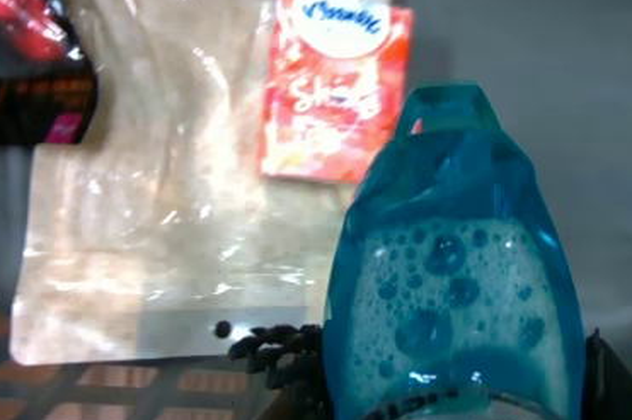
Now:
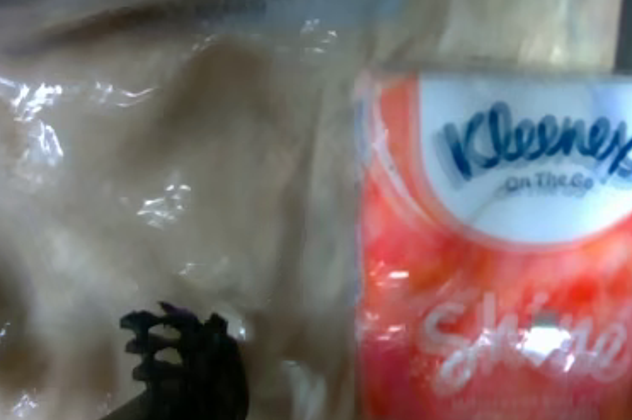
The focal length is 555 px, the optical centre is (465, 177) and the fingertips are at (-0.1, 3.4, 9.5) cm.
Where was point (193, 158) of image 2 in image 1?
[206, 23]
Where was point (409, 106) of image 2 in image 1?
out of view
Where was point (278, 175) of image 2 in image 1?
[239, 39]
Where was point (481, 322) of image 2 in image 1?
[314, 88]
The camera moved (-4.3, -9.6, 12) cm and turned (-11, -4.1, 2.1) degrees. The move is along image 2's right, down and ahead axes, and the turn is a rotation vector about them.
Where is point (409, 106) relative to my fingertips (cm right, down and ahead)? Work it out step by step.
Same point in image 1: out of view, so can't triangulate
Depth by eye ≈ 8.1 cm
Right of the camera = (x − centre x) × depth ÷ focal length = (409 − 465) × 8.1 ÷ 555 = -0.8 cm
Down from the camera = (y − centre y) × depth ÷ focal length = (106 − 177) × 8.1 ÷ 555 = -1.0 cm
From the fingertips = (right, down, depth) − fingertips = (-0.8, -1.0, 8.1) − (-0.1, 3.4, 9.5) = (-0.7, -4.4, -1.4) cm
Between the fingers? no
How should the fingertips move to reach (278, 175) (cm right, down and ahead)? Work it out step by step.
Same point in image 1: (239, 39)
Lens distortion: small
With the camera's turn undone = (239, 39) rotated by (11, 4.1, -2.1) degrees = (264, -67)
Parallax in y = -67 − 175 = -242 px
Pixels from centre = -67 − 177 = -244 px
Depth = (focal length × move down − pixels from centre × move ahead) ÷ parallax = (555 × (-9.6) − (-244) × 12) ÷ (-242) = (-5328 − (-2928)) ÷ (-242) = -2400 ÷ (-242) = 9.9 cm
Right of the camera = (x − centre x) × depth ÷ focal length = (278 − 465) × 9.9 ÷ 555 = -3.3 cm
Down from the camera = (y − centre y) × depth ÷ focal length = (175 − 177) × 9.9 ÷ 555 = 0.0 cm
From the fingertips = (right, down, depth) − fingertips = (-3.3, 0.0, 9.9) − (-0.1, 3.4, 9.5) = (-3.2, -3.4, 0.4) cm
Between the fingers? no
